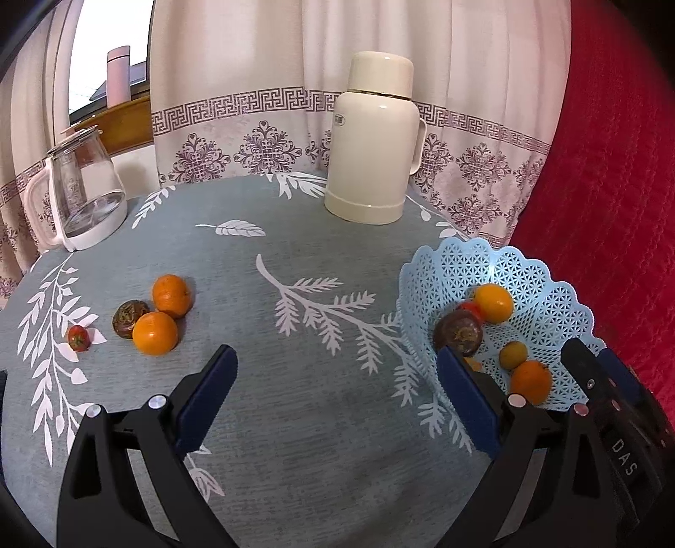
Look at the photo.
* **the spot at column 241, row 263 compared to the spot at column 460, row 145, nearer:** spot at column 241, row 263
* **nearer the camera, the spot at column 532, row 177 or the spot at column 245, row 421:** spot at column 245, row 421
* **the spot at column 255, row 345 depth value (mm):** 196
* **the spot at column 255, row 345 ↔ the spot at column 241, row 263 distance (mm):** 107
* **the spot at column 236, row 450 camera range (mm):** 130
